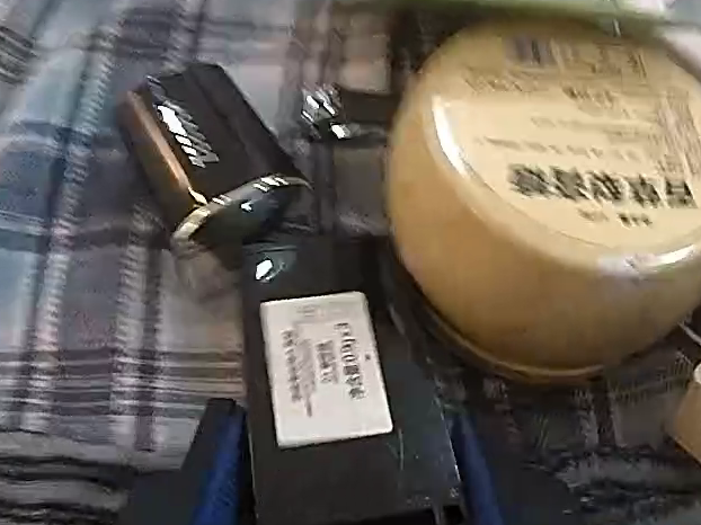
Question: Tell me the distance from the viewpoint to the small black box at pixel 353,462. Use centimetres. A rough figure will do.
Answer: About 10 cm.

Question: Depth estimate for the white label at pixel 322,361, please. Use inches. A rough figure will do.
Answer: Estimated at 5 in.

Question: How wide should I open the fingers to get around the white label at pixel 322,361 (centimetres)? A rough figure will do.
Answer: Close to 2 cm.

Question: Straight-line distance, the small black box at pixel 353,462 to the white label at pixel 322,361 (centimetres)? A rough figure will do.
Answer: 2 cm

